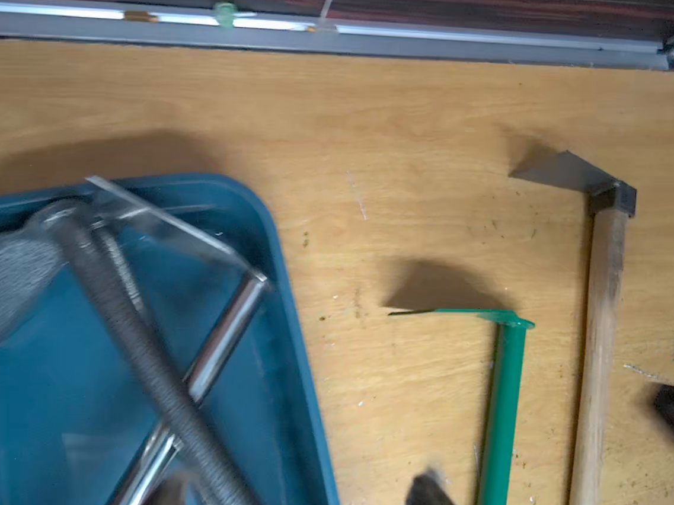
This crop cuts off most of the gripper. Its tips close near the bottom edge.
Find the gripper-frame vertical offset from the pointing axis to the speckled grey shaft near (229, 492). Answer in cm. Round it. It's 12 cm down in the gripper's frame.
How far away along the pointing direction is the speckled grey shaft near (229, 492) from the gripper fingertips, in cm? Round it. Approx. 9 cm.
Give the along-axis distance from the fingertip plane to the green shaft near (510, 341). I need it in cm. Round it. About 24 cm along the axis.
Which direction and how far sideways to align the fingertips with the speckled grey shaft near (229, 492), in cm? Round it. Looks like 3 cm to the left.
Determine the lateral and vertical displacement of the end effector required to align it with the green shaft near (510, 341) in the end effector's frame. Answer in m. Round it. Move 0.21 m to the right and 0.13 m down.
